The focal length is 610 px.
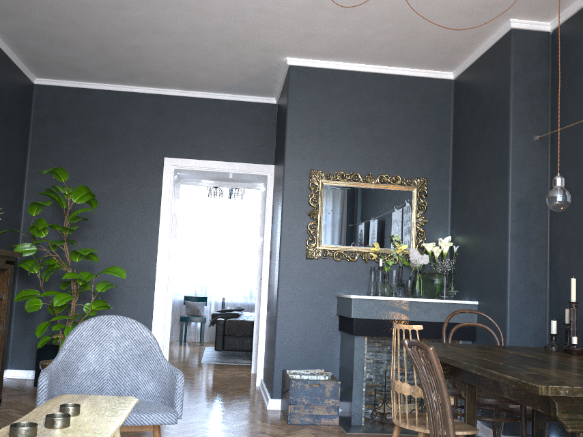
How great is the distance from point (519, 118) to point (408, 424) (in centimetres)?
249

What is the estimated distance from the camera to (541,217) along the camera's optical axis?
14.0 ft

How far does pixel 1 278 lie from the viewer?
4.62 m

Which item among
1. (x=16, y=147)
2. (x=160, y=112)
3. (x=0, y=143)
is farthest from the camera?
(x=160, y=112)

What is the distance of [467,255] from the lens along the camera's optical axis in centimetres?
492

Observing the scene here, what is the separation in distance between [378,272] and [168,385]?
253 centimetres

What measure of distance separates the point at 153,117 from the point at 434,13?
316cm

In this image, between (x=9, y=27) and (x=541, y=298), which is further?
(x=9, y=27)

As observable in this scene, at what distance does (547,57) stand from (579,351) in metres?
2.28

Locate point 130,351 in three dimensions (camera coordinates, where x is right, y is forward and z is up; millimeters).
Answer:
(-810, 3032, -669)

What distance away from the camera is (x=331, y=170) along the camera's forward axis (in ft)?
17.3

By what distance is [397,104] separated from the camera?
5412mm

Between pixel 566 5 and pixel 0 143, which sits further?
pixel 0 143

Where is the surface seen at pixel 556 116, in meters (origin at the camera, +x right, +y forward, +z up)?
(1.86, 4.29, 0.72)

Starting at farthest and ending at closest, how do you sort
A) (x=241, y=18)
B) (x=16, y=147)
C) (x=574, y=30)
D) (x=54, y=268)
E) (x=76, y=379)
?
(x=16, y=147)
(x=54, y=268)
(x=241, y=18)
(x=574, y=30)
(x=76, y=379)

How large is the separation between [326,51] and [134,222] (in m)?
2.59

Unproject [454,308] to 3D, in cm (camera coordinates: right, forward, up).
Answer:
(126, 464, -70)

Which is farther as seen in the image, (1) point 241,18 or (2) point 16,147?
(2) point 16,147

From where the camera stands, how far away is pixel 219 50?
17.2 feet

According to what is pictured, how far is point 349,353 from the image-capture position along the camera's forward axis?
4745 millimetres

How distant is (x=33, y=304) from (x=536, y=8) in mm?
4419

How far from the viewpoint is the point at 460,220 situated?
16.8ft

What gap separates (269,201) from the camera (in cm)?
630
